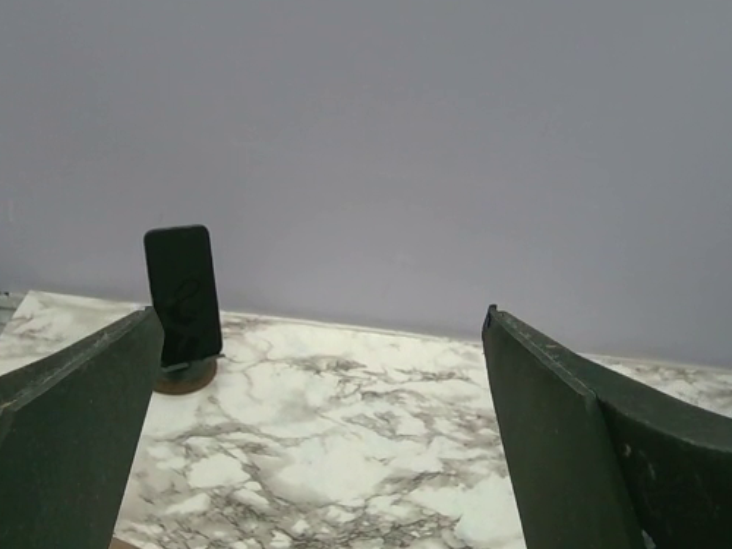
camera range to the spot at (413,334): 0.83 metres
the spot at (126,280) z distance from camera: 0.74 metres
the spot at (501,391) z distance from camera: 0.14 metres
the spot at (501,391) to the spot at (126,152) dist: 0.63 metres
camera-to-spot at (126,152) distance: 0.65 metres
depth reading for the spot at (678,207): 0.78 metres
